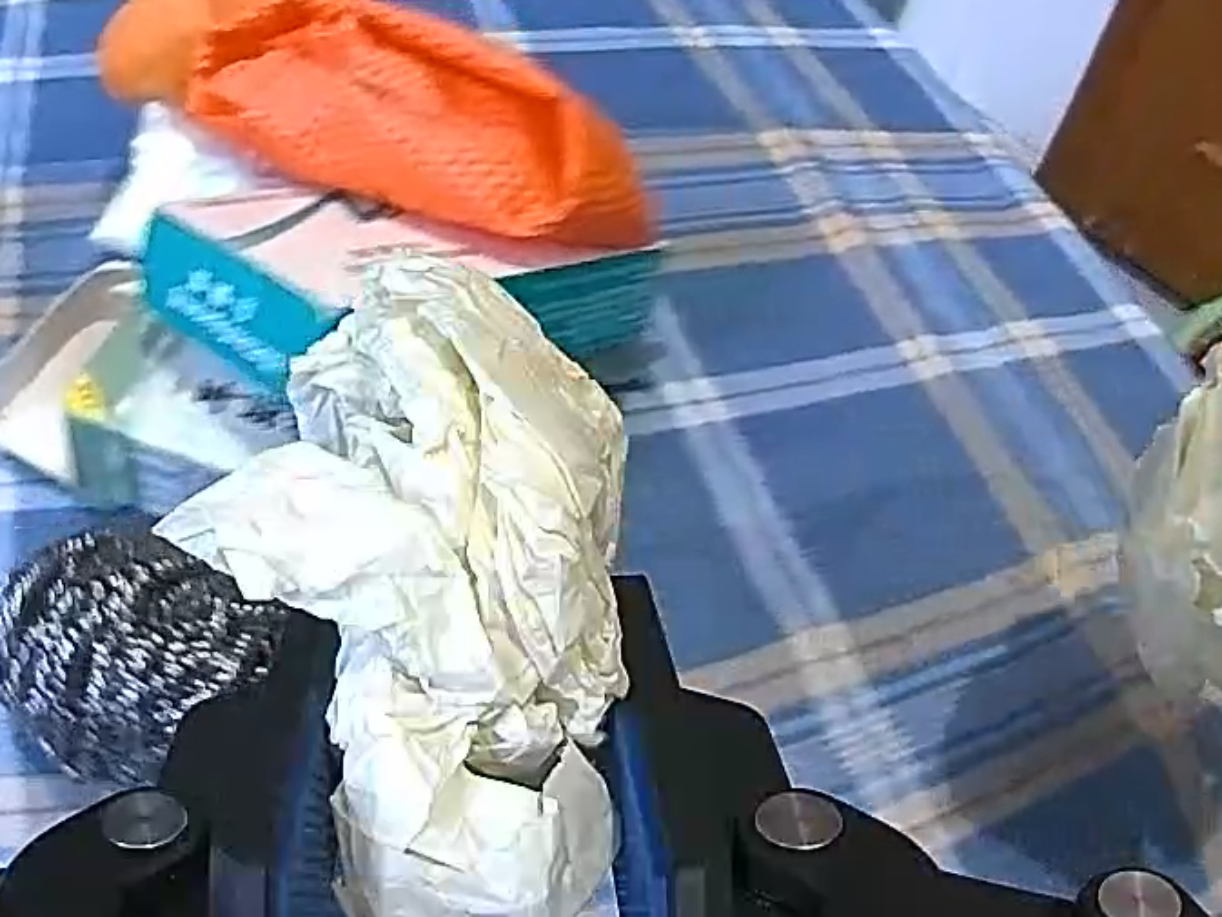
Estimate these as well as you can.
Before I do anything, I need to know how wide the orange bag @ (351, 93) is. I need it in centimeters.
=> 3.4 centimeters
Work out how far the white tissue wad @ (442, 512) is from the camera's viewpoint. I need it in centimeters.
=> 9.7 centimeters
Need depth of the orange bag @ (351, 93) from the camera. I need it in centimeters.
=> 19.3 centimeters
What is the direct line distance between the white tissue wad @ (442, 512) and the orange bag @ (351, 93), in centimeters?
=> 11.3 centimeters
